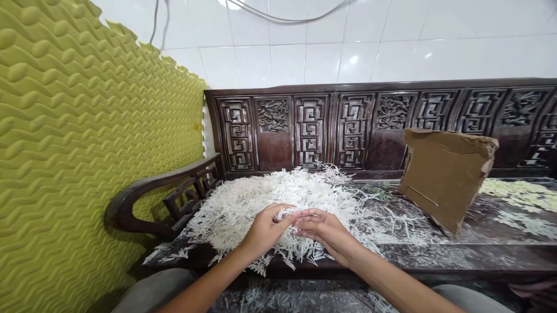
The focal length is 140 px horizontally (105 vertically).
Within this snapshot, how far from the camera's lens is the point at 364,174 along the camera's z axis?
0.787 metres

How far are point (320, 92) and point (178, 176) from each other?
0.744 m

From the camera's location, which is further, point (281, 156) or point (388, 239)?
point (281, 156)

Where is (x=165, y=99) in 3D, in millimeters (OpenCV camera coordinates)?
(-337, -225, 435)

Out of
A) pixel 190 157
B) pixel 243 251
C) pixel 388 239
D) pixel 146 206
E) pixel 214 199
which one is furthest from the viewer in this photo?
pixel 190 157

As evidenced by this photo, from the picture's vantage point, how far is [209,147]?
34.89 inches

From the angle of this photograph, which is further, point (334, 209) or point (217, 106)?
point (217, 106)

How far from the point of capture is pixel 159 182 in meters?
0.404

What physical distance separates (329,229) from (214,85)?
2.844ft

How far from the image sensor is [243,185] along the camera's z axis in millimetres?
698

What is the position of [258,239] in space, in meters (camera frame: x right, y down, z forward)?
(-0.034, 0.190, 0.236)

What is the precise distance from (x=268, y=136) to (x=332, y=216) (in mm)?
568

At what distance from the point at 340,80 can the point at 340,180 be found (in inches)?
77.47

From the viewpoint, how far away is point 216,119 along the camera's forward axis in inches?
28.96

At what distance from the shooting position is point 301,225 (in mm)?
271

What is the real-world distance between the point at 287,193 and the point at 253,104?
0.571 meters

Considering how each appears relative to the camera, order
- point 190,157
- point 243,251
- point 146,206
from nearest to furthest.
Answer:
point 243,251 → point 146,206 → point 190,157

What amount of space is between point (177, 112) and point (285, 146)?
47.8 centimetres

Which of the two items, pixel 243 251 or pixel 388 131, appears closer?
pixel 243 251

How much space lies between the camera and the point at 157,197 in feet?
1.679

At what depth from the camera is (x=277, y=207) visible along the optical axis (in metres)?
0.286

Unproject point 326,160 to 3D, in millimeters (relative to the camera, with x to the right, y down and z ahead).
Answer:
(262, 27, 765)

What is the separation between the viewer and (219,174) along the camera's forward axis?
81.3cm
